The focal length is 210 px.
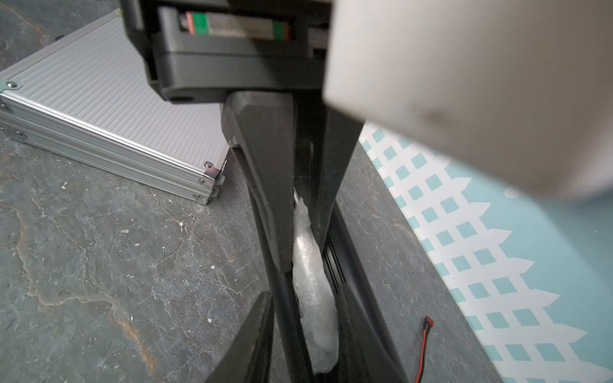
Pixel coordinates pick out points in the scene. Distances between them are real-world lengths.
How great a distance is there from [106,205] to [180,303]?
0.434 feet

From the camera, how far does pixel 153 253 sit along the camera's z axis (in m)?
0.240

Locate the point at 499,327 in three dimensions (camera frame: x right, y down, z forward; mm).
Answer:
(427, 286, 463)

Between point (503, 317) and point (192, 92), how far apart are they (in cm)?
67.1

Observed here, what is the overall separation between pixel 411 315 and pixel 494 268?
9.07 inches

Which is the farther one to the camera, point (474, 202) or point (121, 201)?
point (474, 202)

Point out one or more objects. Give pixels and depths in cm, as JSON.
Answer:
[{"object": "silver case", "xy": [115, 99], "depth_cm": 24.0}, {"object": "wrapped handle", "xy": [314, 298], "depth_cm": 9.3}]

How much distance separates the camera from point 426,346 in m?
0.368

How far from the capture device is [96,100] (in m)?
0.228

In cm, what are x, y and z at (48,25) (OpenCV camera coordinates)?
(-36.4, -21.6, 30.7)

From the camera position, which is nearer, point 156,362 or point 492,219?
point 156,362

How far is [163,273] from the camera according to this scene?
0.237 metres

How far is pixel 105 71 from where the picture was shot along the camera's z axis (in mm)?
250

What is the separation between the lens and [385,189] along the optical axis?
56.9 centimetres

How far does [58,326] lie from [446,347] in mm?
551

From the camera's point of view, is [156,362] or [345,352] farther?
[156,362]

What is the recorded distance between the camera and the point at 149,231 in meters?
0.248

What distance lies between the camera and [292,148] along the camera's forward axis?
0.258 feet
